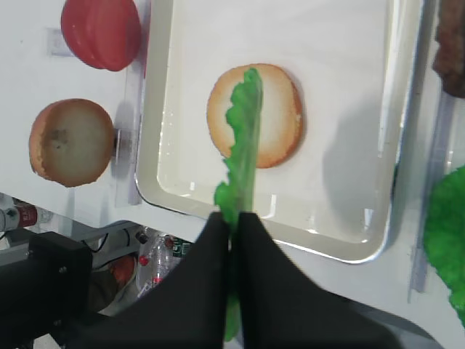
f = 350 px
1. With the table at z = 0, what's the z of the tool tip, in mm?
207mm
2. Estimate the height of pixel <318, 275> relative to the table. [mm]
0mm
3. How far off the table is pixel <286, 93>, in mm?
17mm
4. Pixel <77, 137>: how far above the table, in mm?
59mm
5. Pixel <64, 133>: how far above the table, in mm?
74mm
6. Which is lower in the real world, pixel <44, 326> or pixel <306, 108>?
pixel <306, 108>
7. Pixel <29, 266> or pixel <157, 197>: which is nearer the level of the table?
pixel <157, 197>
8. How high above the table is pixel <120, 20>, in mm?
45mm
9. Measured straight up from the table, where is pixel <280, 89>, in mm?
17mm
